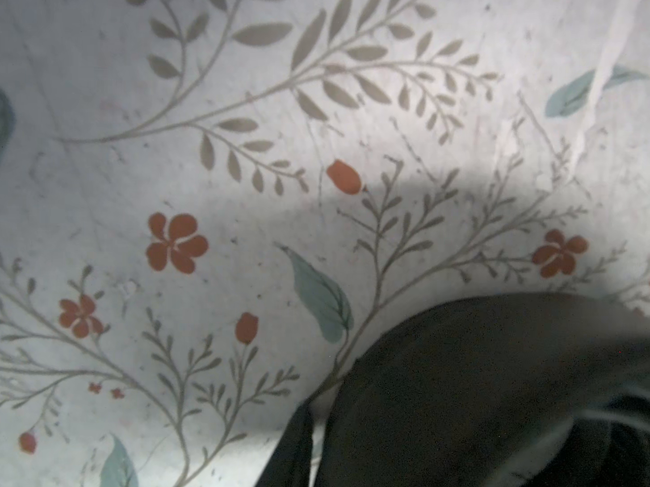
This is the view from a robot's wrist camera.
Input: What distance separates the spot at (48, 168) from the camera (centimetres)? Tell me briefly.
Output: From the lens, the spot at (48, 168) is about 8.1 cm away.
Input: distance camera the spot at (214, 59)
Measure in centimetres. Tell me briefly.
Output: In this image, the depth of the spot at (214, 59) is roughly 7.2 cm.
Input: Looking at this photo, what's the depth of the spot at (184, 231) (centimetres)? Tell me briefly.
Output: The spot at (184, 231) lies at roughly 8.3 cm from the camera.
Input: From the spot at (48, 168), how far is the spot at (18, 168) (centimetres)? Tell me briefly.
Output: The Euclidean distance from the spot at (48, 168) to the spot at (18, 168) measures 0.7 cm.
